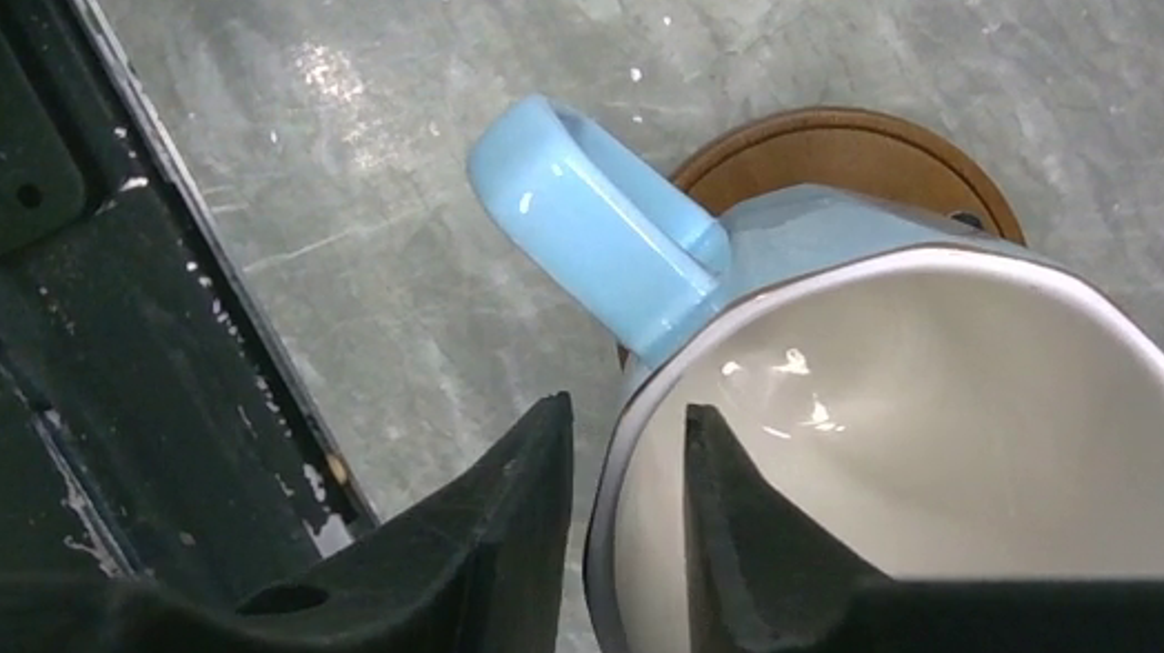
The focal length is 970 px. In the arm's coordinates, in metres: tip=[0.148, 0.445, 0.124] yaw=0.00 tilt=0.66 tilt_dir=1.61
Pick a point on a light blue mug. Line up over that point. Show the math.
Light blue mug: pixel (954, 405)
Going straight down, the gripper lands at: (624, 420)
Gap right in the picture ≈ 0.057 m
Gap up in the picture ≈ -0.005 m
Picture right, in the arm's axes = (cos(yaw), sin(yaw)) = (cos(0.00), sin(0.00)) = (1.000, 0.000)
Picture up, in the arm's axes = (-sin(yaw), cos(yaw)) = (0.000, 1.000)
Move = gap right * picture right + gap up * picture up = 0.057 * (1.000, 0.000) + (-0.005) * (0.000, 1.000) = (0.057, -0.005) m
New position = tip + move = (0.148, 0.445) + (0.057, -0.005) = (0.205, 0.440) m
Length of the move = sqrt(0.057^2 + (-0.005)^2) = 0.057 m
Lined up before moving (within 0.02 m)? 0.057 >= 0.02, so no
